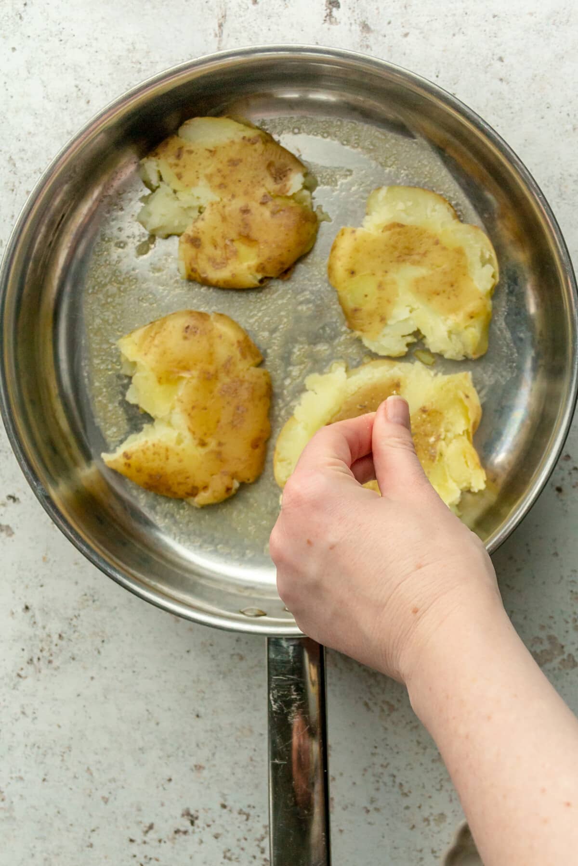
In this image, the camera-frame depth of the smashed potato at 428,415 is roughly 42.1 cm.
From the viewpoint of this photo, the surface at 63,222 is 43.9 cm away.
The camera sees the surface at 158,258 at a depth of 43.7 cm.
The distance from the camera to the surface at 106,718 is 44.3 cm.
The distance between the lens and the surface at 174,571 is 43.5 cm.
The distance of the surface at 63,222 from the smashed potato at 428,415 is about 19.8 cm.
